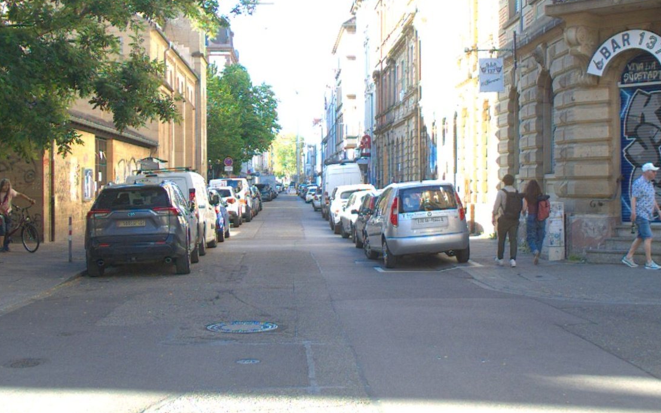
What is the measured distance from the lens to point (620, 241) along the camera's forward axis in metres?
18.2

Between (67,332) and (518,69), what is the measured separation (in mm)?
15990

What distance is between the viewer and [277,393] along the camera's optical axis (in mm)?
7185

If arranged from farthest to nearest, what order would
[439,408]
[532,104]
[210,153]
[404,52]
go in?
[210,153] → [404,52] → [532,104] → [439,408]

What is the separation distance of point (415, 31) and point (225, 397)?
36254 mm

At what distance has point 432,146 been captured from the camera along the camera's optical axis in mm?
39012

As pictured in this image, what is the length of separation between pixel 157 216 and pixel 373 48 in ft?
158

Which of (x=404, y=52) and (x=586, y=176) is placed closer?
(x=586, y=176)

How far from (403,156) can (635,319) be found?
38.6 meters

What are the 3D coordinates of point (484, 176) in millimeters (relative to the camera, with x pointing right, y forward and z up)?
(4573, 28756, 843)

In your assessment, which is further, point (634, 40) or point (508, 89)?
point (508, 89)

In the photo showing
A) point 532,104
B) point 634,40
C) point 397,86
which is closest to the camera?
point 634,40

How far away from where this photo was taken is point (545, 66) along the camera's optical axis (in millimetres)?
20911

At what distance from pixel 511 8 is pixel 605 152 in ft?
25.4

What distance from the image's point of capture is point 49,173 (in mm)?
26292

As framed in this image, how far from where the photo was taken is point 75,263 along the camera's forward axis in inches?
754

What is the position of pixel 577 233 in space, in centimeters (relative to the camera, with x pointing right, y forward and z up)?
(479, 1883, -51)

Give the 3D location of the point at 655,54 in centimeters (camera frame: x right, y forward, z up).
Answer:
(600, 1790, 268)

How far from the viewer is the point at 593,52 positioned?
18304 mm

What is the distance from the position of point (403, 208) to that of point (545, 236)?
2.76 m

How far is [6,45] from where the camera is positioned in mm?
17763

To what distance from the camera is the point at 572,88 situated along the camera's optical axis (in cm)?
1919

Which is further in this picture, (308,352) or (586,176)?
(586,176)
